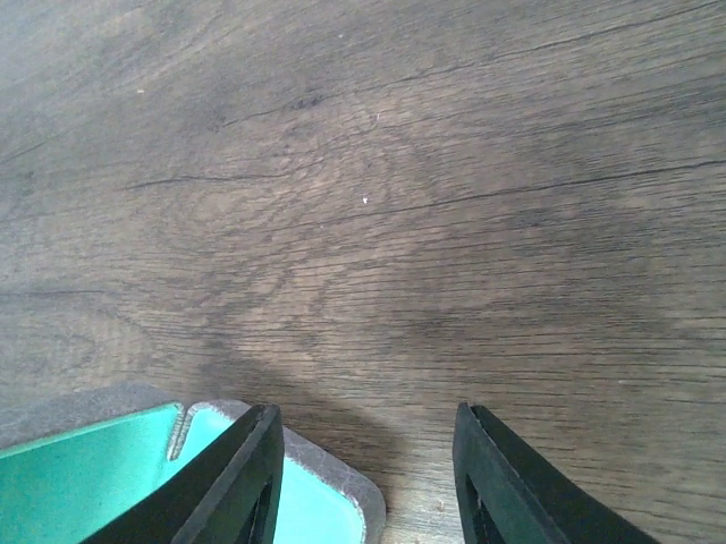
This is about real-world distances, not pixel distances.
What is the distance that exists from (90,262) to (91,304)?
1.9 centimetres

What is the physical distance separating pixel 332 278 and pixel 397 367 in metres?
0.035

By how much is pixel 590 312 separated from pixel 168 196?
0.513 feet

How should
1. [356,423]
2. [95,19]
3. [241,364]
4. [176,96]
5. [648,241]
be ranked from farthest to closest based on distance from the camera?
[95,19], [176,96], [241,364], [356,423], [648,241]

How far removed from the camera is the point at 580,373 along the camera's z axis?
0.351 feet

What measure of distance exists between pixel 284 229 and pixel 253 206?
17 mm

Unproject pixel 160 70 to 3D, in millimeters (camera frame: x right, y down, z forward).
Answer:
(-87, -88, 191)

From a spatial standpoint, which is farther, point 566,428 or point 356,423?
point 356,423

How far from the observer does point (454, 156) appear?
128 millimetres

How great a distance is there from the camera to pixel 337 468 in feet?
0.406

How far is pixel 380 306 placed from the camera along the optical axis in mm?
132

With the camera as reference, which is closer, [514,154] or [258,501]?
[258,501]

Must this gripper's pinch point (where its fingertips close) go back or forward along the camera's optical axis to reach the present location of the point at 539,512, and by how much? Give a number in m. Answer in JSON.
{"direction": "back", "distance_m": 0.038}

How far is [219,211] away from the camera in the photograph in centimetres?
16.5

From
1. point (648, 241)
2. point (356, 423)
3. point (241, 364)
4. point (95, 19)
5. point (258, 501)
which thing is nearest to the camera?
point (258, 501)

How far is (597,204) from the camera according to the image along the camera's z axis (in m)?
0.110

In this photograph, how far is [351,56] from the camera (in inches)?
5.84

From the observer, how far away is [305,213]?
0.148 metres

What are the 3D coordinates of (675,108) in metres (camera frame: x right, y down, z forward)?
(0.076, -0.039, 0.105)

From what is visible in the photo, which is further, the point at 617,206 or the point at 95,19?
the point at 95,19

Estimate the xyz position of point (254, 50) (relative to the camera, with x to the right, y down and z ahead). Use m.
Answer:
(-0.041, -0.085, 0.168)

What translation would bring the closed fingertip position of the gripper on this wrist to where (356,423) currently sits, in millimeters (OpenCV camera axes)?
(-3, 10, 35)

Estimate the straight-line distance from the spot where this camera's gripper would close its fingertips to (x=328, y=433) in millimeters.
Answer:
43

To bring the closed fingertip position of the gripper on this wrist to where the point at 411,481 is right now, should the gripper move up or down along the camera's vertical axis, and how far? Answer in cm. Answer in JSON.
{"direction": "down", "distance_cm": 2.3}

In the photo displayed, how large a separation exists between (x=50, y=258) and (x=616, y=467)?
23.8 cm

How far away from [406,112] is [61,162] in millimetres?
178

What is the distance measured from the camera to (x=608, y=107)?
11.2 centimetres
